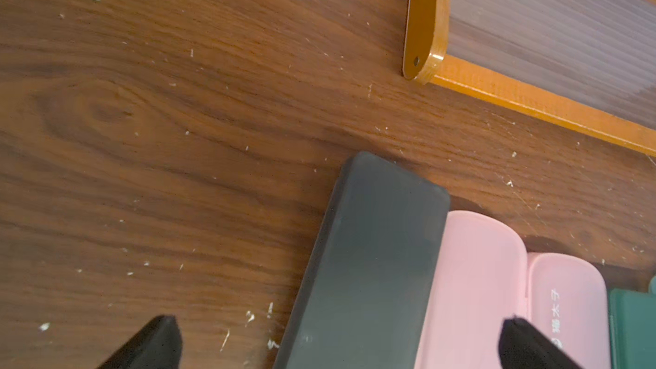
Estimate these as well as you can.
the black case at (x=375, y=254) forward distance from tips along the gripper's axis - 0.066 m.
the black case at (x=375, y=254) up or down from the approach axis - Down.
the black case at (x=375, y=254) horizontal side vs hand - Right.
